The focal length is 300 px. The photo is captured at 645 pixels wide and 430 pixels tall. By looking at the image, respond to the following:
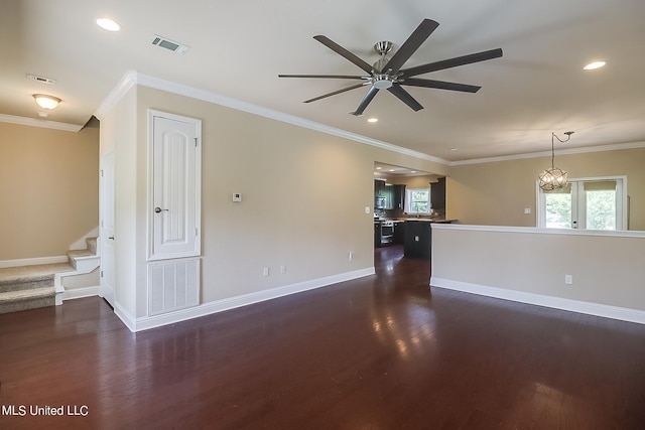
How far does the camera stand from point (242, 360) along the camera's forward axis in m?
2.67

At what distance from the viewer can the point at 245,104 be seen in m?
4.05

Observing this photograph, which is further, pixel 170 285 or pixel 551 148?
pixel 551 148

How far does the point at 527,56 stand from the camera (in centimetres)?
276

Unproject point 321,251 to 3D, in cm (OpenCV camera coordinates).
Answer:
(-1, 63, 517)

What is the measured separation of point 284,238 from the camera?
461 centimetres

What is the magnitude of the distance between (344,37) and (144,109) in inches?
90.8

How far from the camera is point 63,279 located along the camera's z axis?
4.34m

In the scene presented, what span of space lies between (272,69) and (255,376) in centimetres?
286

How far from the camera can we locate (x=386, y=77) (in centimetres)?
246

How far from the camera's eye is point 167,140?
3438mm

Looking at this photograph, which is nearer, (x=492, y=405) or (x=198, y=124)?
(x=492, y=405)

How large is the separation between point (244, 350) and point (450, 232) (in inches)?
154

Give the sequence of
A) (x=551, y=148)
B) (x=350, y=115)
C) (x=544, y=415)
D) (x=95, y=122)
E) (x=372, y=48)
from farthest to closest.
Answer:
(x=551, y=148), (x=95, y=122), (x=350, y=115), (x=372, y=48), (x=544, y=415)

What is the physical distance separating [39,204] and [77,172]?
2.47ft

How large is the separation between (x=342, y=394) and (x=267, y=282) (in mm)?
2433

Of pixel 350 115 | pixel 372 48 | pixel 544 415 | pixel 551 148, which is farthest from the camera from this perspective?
pixel 551 148

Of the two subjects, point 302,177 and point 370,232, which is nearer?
point 302,177

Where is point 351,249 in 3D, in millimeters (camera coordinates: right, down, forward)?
(550, 656, 5699)

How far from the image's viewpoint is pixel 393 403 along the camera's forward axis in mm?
2096

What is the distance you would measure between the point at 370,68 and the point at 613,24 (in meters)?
1.84

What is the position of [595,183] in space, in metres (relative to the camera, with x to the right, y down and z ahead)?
(6.17, -0.71, 6.74)

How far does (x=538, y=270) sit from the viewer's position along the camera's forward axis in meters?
4.31
